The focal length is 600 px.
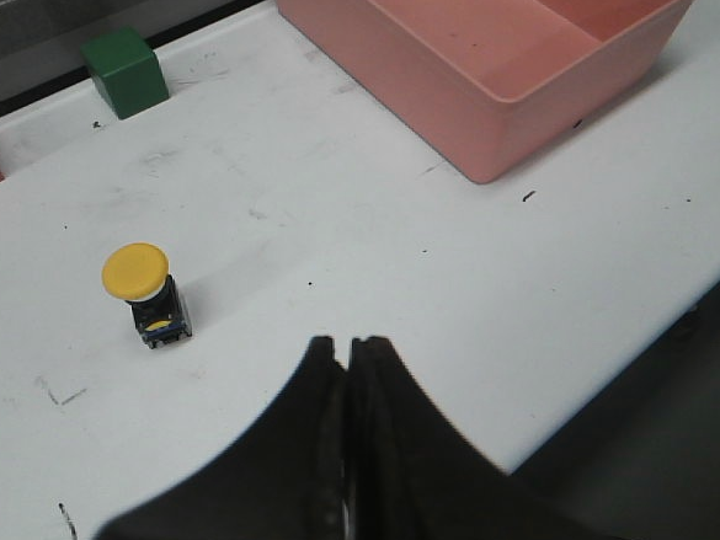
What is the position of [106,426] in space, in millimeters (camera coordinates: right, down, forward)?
(-157, 97, 381)

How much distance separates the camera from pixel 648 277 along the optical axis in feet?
1.447

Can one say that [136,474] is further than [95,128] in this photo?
No

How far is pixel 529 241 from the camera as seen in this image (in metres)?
0.457

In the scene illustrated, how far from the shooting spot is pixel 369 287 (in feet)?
1.428

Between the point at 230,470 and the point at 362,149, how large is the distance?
1.477 feet

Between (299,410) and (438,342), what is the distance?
1.079 feet

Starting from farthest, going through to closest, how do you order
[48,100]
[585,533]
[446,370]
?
1. [48,100]
2. [446,370]
3. [585,533]

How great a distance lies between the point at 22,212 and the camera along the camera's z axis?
46.9cm

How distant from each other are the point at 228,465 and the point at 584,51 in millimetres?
591

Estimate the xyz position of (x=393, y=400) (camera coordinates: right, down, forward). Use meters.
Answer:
(0.005, 0.020, 0.094)

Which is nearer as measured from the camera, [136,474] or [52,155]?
[136,474]

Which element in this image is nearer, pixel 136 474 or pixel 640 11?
pixel 136 474

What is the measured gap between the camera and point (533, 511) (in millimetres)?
66

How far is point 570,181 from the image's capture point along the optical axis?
0.488 meters

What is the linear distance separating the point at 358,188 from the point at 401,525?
0.426 meters

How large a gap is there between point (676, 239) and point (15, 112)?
55.2 centimetres

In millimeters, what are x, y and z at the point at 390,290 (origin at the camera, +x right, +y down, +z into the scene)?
(22, 15, 433)

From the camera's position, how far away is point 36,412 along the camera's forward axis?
0.386 m

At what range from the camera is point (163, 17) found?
553mm

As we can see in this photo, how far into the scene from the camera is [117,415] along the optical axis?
0.385 meters

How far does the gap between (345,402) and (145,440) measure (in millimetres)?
310

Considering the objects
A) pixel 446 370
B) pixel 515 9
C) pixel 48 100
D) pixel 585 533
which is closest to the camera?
pixel 585 533
